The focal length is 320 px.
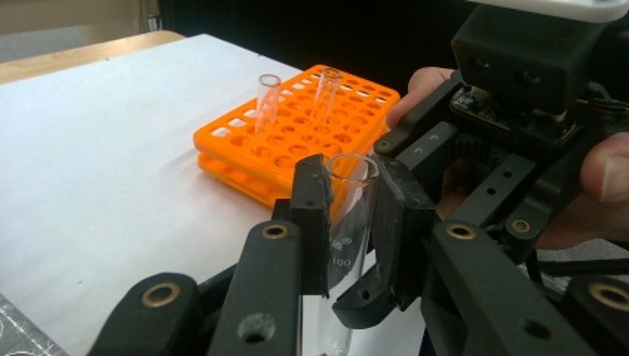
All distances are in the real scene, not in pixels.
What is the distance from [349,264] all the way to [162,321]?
0.216 feet

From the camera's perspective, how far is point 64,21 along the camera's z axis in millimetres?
1359

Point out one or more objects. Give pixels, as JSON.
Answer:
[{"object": "clear glass test tube", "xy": [346, 245]}]

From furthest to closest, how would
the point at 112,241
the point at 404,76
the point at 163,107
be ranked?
the point at 404,76, the point at 163,107, the point at 112,241

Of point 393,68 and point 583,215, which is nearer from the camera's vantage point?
point 583,215

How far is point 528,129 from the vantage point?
125 millimetres

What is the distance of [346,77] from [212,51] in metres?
0.257

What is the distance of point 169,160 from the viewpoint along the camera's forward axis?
31.2 cm

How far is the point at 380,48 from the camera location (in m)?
1.028

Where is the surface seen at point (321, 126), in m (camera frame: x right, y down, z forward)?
(0.006, -0.047, 0.295)

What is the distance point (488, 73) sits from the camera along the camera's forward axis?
122mm

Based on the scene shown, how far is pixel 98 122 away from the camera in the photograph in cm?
33.8

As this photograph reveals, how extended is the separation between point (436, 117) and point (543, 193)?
0.187ft

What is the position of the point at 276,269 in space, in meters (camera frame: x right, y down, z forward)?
(-0.007, 0.017, 0.060)

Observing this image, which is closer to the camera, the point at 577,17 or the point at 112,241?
the point at 577,17

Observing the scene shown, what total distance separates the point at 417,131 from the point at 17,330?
0.232 m

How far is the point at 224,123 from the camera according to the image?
291mm

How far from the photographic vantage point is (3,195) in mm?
248
